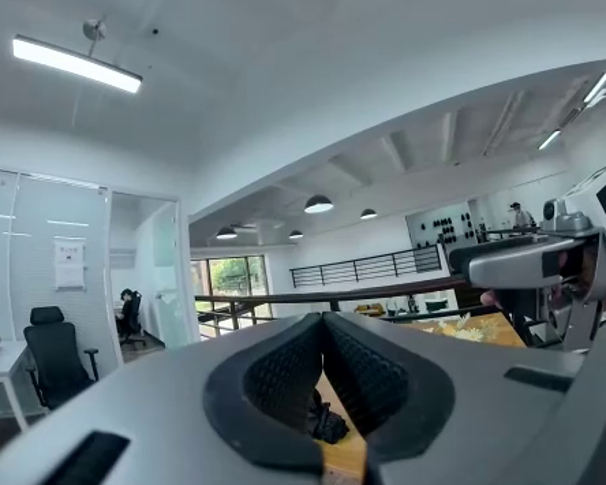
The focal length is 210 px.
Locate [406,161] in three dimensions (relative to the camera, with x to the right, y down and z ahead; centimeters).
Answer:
(311.1, -238.6, 545.6)

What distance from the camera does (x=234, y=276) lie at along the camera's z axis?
710.1 cm

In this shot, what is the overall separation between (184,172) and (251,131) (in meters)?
1.355

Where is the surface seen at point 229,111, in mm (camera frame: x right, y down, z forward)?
(-953, -1638, 2227)

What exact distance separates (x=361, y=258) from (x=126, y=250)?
6.838 metres

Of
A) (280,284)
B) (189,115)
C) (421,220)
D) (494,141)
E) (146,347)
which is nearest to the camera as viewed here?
(189,115)

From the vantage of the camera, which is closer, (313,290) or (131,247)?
(131,247)

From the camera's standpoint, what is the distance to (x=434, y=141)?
4.368 m

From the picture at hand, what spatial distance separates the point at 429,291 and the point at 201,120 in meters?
3.473

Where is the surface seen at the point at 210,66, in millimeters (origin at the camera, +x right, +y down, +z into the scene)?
(-1120, -2018, 1790)

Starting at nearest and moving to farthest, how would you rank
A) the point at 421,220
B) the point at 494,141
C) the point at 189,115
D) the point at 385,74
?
the point at 385,74 → the point at 189,115 → the point at 494,141 → the point at 421,220

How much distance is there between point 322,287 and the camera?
7.936 m

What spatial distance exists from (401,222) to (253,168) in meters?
5.942

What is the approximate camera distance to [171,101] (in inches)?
82.71

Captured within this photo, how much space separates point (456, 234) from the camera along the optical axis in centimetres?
636.2

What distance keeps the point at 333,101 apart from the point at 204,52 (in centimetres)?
166.6

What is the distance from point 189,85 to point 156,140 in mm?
884

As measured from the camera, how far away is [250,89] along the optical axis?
200.7cm

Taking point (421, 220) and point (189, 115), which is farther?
point (421, 220)

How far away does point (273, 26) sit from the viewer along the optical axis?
1.465 metres

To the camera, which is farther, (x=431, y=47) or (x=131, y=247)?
(x=131, y=247)

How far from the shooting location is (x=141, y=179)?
7.058 feet

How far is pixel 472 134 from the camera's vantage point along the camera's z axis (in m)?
3.813
